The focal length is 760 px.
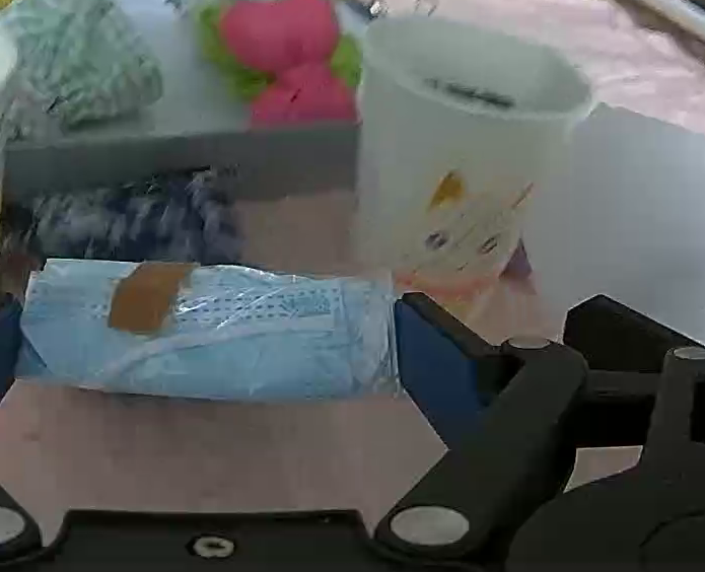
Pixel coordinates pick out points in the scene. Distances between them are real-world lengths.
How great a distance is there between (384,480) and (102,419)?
79 millimetres

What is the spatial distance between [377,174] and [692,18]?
1.403 ft

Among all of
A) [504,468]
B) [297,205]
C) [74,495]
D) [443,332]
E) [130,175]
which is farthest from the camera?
[297,205]

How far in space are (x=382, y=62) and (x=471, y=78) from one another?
0.052m

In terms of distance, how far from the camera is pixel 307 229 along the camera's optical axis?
0.286 metres

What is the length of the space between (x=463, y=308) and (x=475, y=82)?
0.249 feet

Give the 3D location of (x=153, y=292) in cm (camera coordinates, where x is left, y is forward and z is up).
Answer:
(3.7, 13.8, -0.2)

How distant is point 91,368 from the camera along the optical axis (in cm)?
13.4

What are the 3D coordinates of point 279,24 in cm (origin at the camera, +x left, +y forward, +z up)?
(2.8, 28.4, 10.2)

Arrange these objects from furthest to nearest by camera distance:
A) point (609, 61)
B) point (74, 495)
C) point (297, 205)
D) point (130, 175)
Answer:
1. point (609, 61)
2. point (297, 205)
3. point (130, 175)
4. point (74, 495)

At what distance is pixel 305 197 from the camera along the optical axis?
0.301 metres

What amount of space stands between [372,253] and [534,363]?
0.472 ft

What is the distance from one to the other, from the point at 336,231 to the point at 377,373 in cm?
15.2

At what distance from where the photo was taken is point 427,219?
221 millimetres

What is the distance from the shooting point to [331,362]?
14.0 cm

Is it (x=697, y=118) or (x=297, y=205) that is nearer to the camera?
(x=297, y=205)

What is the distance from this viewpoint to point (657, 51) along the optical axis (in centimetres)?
53.6

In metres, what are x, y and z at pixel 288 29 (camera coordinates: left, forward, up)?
(0.024, 0.285, 0.100)

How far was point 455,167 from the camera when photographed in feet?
0.682

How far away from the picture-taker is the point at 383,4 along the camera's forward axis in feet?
1.674

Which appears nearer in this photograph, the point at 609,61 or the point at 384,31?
the point at 384,31

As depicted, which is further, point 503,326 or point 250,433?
point 503,326

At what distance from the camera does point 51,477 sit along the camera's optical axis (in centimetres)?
18.3
